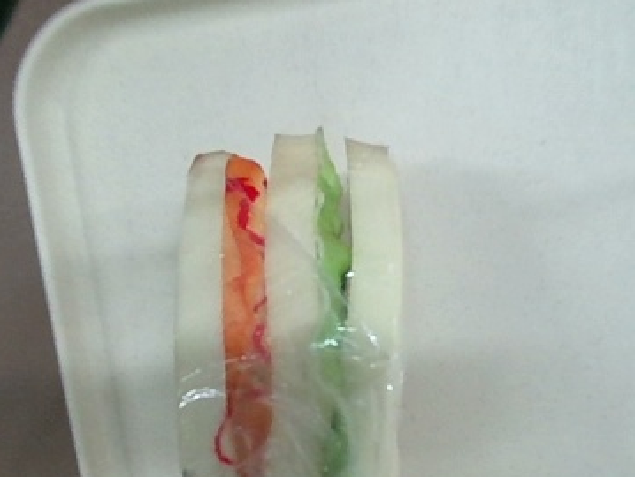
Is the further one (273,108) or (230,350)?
(273,108)

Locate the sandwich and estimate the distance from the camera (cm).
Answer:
[290, 410], 12.2 cm

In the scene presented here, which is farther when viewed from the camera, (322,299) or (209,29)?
(209,29)

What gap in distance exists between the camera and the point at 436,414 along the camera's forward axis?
0.210 metres

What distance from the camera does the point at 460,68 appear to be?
21.0 cm

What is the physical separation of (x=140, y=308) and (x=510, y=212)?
12.1 centimetres

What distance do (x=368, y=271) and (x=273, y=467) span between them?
0.159 feet

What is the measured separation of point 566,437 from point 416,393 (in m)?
0.049

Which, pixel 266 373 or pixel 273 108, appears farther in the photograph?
pixel 273 108

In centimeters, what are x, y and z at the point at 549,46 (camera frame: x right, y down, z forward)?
(6.9, -5.7, 20.7)

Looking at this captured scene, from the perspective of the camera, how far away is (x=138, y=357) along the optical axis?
0.738 ft

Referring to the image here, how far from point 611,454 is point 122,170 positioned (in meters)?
0.178

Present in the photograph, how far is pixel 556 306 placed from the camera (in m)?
0.206

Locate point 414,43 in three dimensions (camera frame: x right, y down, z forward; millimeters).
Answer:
(30, -58, 212)

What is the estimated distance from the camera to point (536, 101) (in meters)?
0.207

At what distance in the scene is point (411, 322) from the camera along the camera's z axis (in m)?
0.212

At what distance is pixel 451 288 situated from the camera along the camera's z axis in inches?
8.27

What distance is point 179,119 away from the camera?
0.222m
